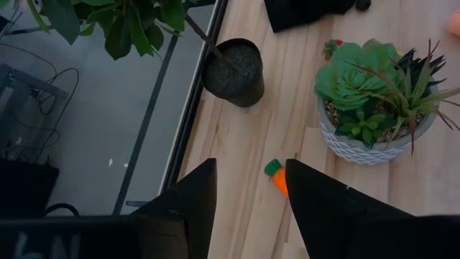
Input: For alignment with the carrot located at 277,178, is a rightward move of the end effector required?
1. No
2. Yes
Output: 2
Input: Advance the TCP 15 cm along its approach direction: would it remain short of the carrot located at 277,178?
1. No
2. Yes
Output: 2
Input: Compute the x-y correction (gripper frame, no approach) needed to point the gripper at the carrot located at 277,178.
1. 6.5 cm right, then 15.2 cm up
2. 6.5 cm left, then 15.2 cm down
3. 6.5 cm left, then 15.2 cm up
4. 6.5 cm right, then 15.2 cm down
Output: 4
